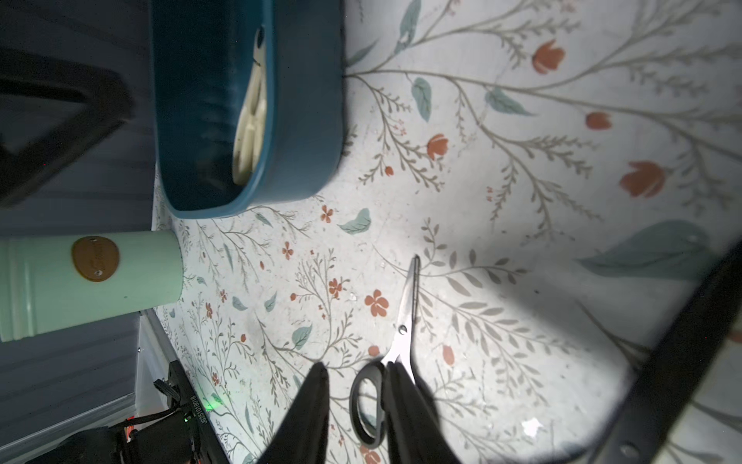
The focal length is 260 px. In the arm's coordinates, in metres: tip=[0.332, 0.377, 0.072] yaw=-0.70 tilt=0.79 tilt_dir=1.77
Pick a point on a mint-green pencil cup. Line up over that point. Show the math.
Mint-green pencil cup: at (70, 279)
Where the gripper would land: (430, 326)
Gap right in the picture ~ -0.364 m
Gap up in the picture ~ -0.005 m, ignoring height (the point only appears above the landing spot because of the viewpoint)
Picture right, in the arm's axes = (cos(yaw), sin(yaw)) = (cos(-0.70), sin(-0.70)) = (0.765, -0.644)
Picture up, in the arm's axes = (-sin(yaw), cos(yaw)) = (0.644, 0.765)
Move = gap right * picture right + gap up * picture up = -0.364 * (0.765, -0.644) + (-0.005) * (0.644, 0.765) = (-0.282, 0.231) m
Goal = tip + move = (0.332, 0.377) + (-0.282, 0.231) = (0.050, 0.608) m
Length of the move = sqrt((-0.282)**2 + 0.231**2) = 0.365 m
Already lined up (within 0.02 m)? 0.365 >= 0.02, so no
